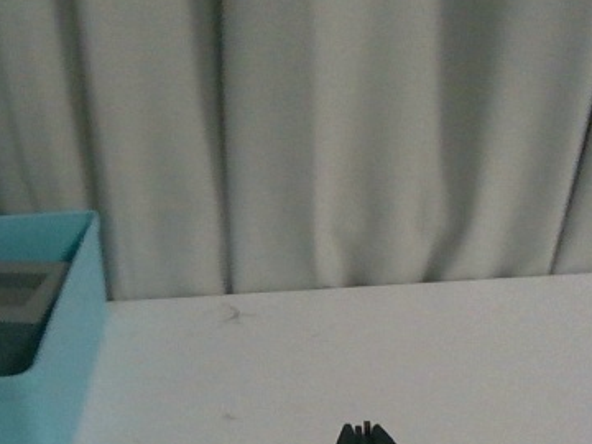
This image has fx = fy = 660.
<question>is the camera less than 20 centimetres away from the spot at (153, 56)</question>
<answer>no</answer>
<question>Measure how far the spot at (298, 354) and the spot at (397, 324) are from each other. I need it in centimetres.</question>
<answer>10.0 centimetres</answer>
<question>Range to the spot at (436, 329)? I need it in centimetres.</question>
<answer>58.8 centimetres</answer>
<question>What's the distance to the spot at (28, 58) from the camera position? I need it in centimetres.</question>
<answer>50.4 centimetres</answer>
